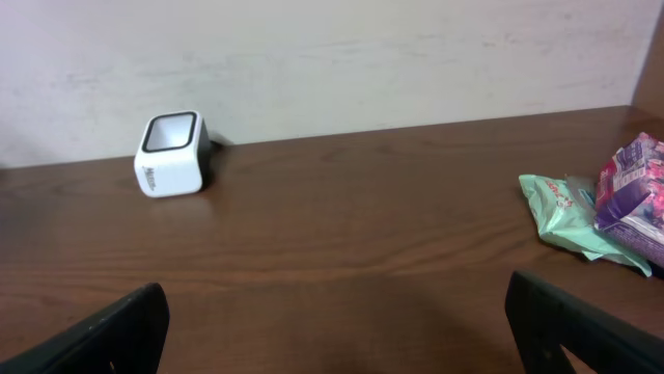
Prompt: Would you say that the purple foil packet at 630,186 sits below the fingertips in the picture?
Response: No.

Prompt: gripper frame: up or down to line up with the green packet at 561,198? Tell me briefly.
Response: Go down.

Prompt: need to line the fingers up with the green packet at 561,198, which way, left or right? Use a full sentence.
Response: In the photo, the green packet at 561,198 is found to the right of the gripper.

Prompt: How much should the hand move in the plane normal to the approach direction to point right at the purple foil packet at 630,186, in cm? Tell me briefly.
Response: You'd move 25.7 cm right and 4.8 cm down.

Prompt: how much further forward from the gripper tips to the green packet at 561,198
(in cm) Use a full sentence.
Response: Counting only the direction the gripper points, the green packet at 561,198 is ahead of the jaw tips by 23.2 cm.

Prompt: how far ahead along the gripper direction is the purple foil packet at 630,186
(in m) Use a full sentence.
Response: The axial distance from the jaws to the purple foil packet at 630,186 is 0.190 m.

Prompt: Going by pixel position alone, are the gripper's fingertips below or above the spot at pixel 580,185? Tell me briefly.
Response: In the photo, the gripper's fingertips are below the spot at pixel 580,185.

